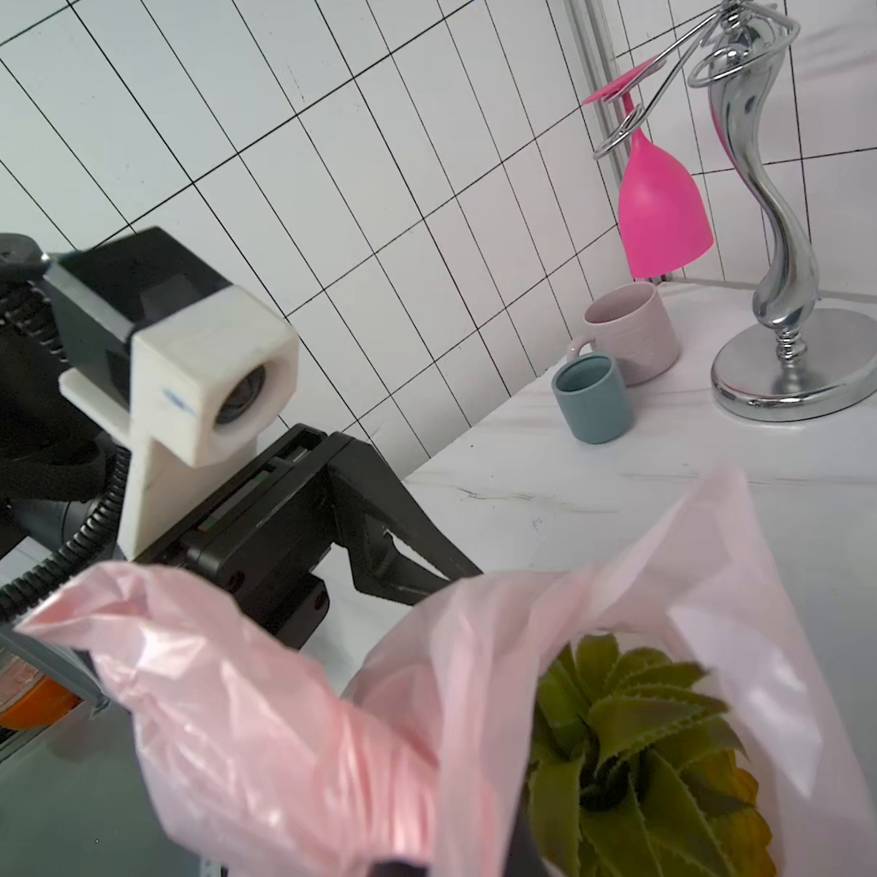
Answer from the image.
Fingers open to 30 millimeters. Is the grey-blue cup narrow enough for them? (yes/no)
no
In the photo, is the grey-blue cup right or left of the chrome stand located at (811, 370)?
left
Which way must the chrome stand located at (811, 370) move to reach the pale pink mug, left or right?
left
